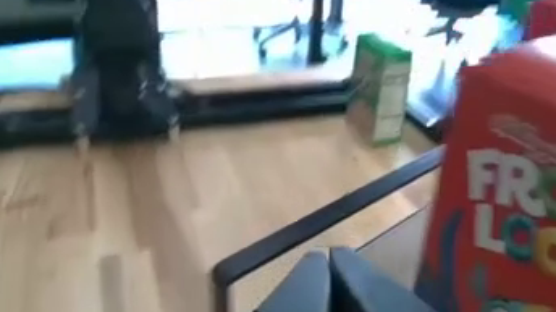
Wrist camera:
**What's the biggest dimension of the box at (377, 105)?
A: 26.9 centimeters
B: 123.2 centimeters
C: 12.6 centimeters
D: 57.6 centimeters**
C

**Estimate the box at (377, 105)'s real width, not how big it looks in the image.
A: 1.1 centimeters
B: 3.5 centimeters
C: 6.3 centimeters
D: 2.0 centimeters**
C

